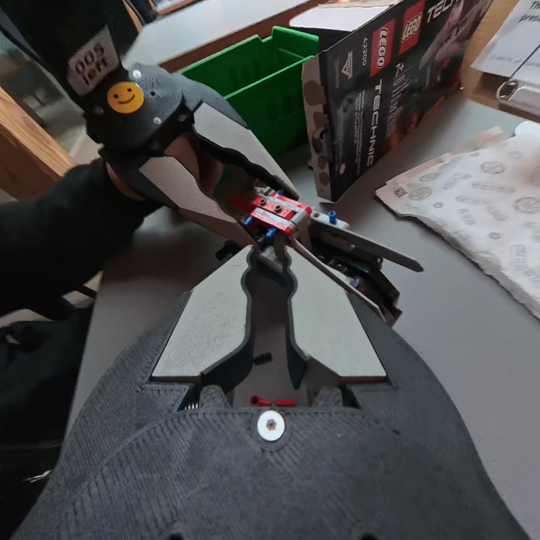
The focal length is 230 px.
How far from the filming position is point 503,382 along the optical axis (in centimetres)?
14.7

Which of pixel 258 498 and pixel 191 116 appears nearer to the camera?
pixel 258 498

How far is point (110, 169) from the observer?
241mm

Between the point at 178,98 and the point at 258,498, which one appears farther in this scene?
the point at 178,98

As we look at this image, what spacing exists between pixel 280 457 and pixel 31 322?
1.333 feet

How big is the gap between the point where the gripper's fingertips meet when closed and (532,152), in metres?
0.273

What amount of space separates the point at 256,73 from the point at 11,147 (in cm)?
78.3

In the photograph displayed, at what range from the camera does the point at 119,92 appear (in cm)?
16.7

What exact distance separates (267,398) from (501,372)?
16.1cm

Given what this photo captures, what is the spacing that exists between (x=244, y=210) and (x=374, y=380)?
5.73 inches

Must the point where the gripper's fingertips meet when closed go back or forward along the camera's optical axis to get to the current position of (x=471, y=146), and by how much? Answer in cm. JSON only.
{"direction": "forward", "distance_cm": 9.8}

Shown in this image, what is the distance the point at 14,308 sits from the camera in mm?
338

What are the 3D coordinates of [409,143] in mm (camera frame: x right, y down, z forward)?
(183, -167, 298)

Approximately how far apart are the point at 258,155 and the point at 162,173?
71mm

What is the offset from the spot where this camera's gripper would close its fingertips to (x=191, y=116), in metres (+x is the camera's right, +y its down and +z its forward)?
(-0.061, -0.105, 0.023)

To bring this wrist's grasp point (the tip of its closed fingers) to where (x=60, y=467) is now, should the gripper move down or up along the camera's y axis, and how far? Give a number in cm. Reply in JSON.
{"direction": "down", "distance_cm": 5.4}

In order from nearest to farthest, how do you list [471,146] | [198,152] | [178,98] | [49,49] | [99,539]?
[99,539], [49,49], [178,98], [198,152], [471,146]

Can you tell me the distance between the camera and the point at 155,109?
0.167 meters

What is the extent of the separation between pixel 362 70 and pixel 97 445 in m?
0.281

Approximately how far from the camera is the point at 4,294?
306 mm

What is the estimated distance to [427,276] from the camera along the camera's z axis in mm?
198

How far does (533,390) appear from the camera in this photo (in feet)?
0.465

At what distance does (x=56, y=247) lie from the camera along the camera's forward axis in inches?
11.41

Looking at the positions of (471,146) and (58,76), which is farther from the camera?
(471,146)

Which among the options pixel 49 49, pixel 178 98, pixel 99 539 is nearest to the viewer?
pixel 99 539

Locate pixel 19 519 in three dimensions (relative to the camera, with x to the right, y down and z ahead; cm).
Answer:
(-23.0, 22.8, 20.8)

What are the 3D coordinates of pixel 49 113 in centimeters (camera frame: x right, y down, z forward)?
(-349.8, -248.0, 359.6)
